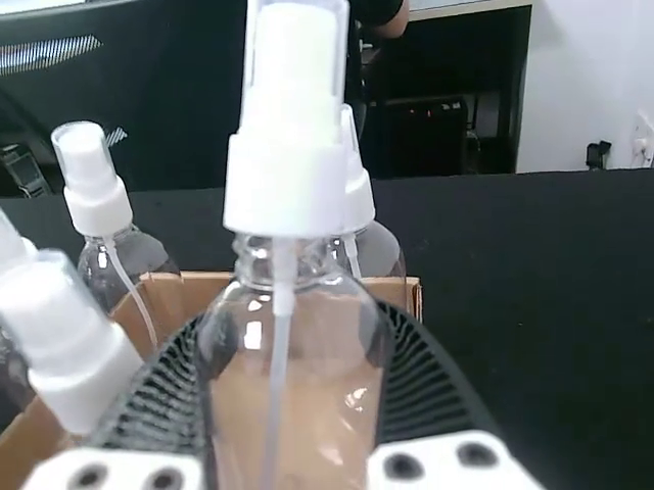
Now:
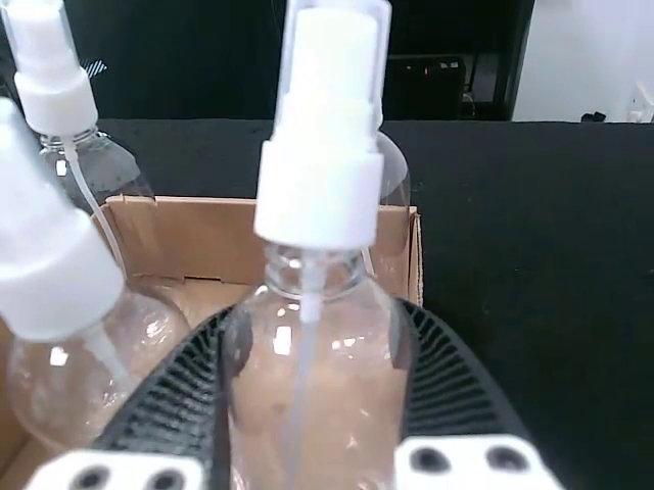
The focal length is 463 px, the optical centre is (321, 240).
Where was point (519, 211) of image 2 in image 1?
[519, 266]
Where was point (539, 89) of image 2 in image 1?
[541, 122]
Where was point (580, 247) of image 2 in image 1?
[579, 299]
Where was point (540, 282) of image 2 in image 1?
[542, 336]
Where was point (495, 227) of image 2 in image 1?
[497, 282]
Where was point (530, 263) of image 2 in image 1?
[532, 318]
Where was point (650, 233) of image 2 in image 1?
[645, 281]
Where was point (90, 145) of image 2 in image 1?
[127, 241]
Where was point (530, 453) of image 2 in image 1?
on the gripper
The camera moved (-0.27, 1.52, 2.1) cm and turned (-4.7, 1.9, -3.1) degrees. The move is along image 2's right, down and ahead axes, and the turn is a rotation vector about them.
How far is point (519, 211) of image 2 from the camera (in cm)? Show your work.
Match in image 1: (519, 266)
Lens distortion: small
Corrected for the turn = (519, 266) rotated by (4.7, -1.9, 3.1) degrees = (500, 238)
Disparity in y = 238 - 211 = 27 px
Pixels from centre = 238 - 240 = -2 px
Depth = (focal length · move down - pixels from centre · move ahead) / disparity = (463 · 1.52 - (-2) · 2.1) / 27 = (703.76 - (-4.2)) / 27 = 707.96 / 27 = 26.2 cm
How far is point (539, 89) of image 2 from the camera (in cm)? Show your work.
Match in image 1: (541, 122)
Lens distortion: small
Corrected for the turn = (541, 122) rotated by (4.7, -1.9, 3.1) degrees = (534, 95)
Disparity in y = 95 - 89 = 6 px, too small to triangulate
Depth by eye ≈ 167.4 cm
